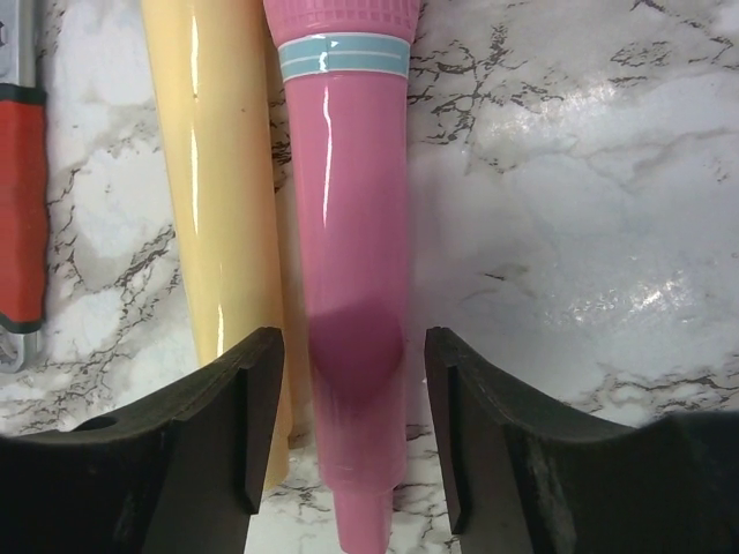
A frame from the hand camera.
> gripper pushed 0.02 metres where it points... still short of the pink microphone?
yes
